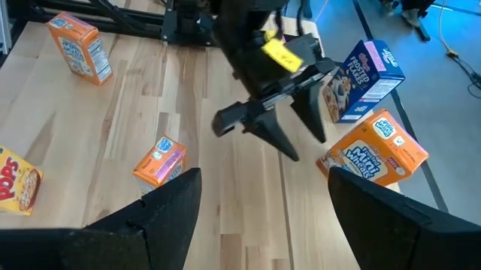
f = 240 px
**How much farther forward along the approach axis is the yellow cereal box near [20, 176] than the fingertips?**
~0.215 m.

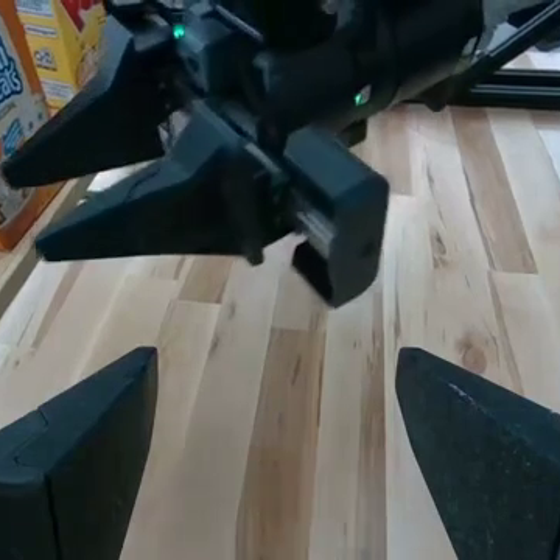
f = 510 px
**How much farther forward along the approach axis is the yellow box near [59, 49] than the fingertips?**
~0.259 m.

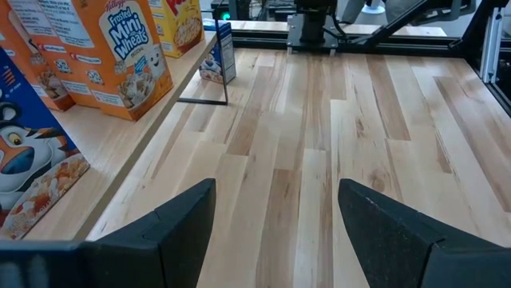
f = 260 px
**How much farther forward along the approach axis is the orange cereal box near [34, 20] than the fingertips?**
~0.143 m.

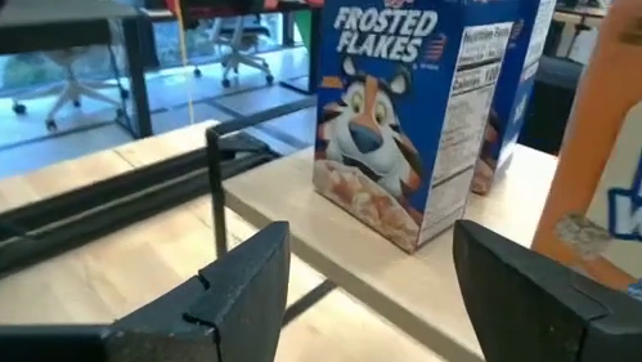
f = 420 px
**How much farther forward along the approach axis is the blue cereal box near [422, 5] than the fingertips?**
~0.068 m.

